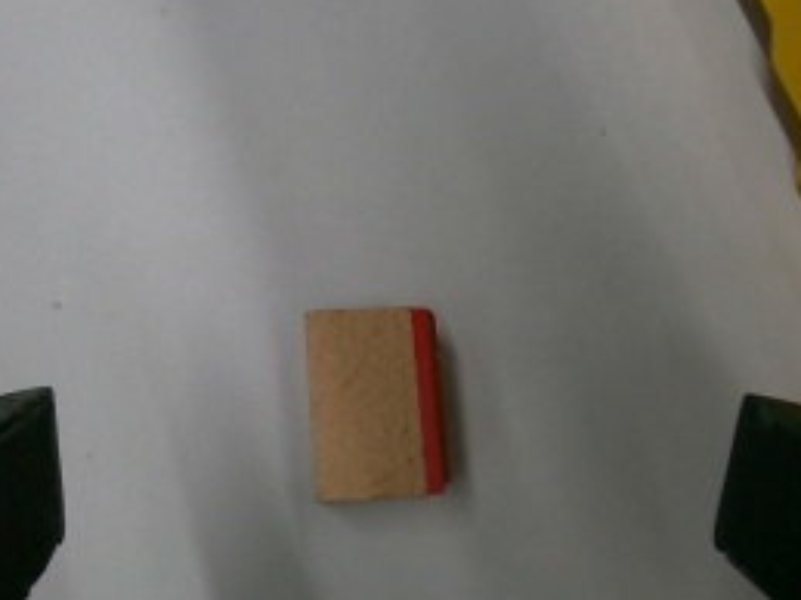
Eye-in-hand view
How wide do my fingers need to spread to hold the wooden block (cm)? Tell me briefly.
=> My estimate is 2.5 cm.
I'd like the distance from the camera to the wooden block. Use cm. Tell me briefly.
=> About 12.2 cm from the camera.
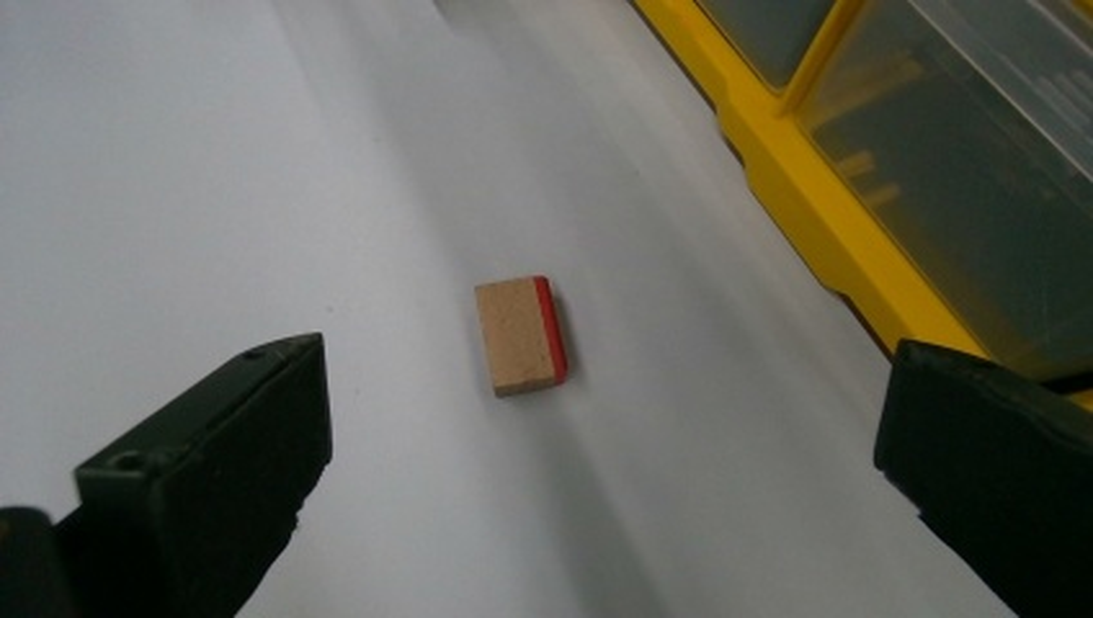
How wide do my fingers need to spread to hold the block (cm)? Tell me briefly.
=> My estimate is 2.3 cm.
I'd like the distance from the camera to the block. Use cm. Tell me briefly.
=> About 17.9 cm from the camera.
